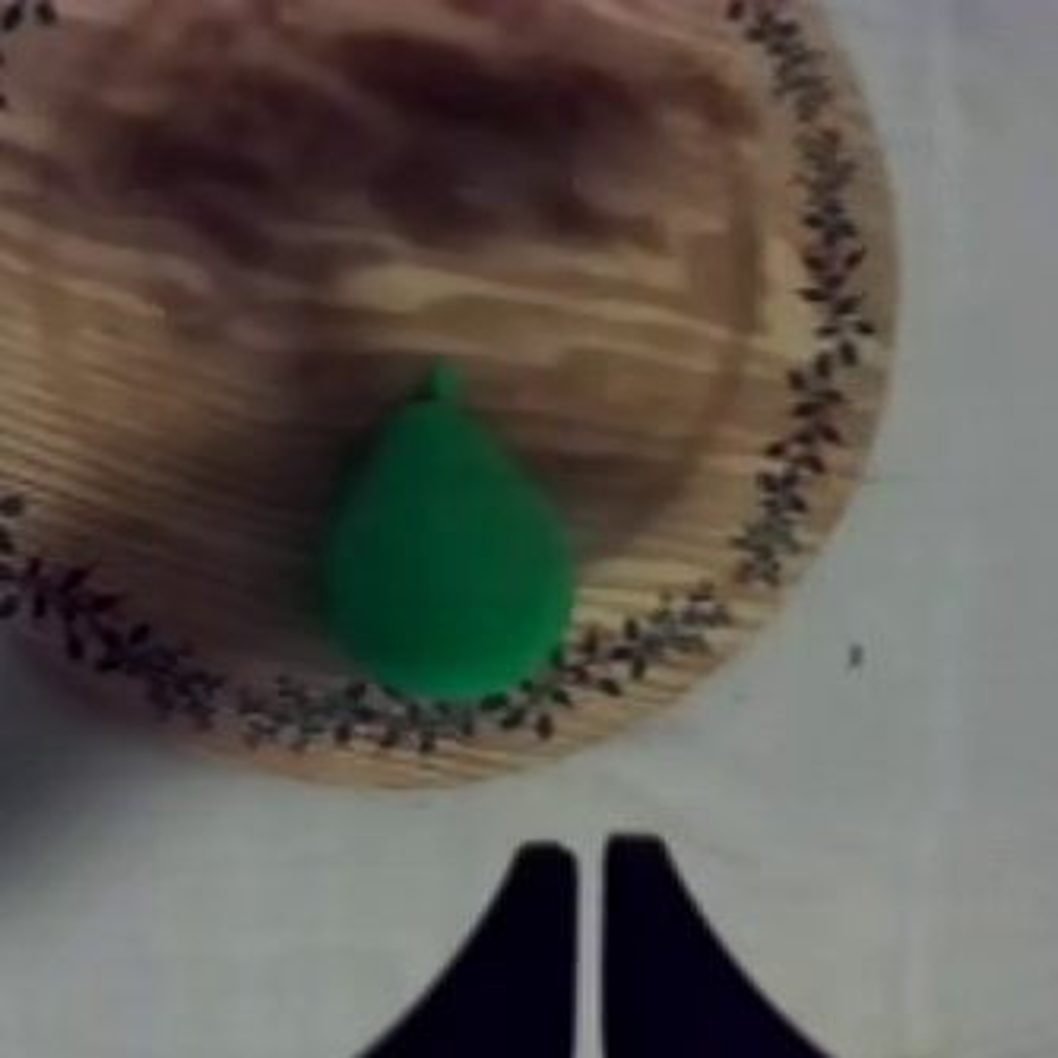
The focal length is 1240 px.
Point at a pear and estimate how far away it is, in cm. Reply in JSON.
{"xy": [448, 590], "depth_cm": 28.9}
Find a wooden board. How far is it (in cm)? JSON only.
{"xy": [242, 201], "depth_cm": 31.0}
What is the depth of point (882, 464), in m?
0.386
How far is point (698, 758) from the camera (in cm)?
38.0
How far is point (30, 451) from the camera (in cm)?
29.6
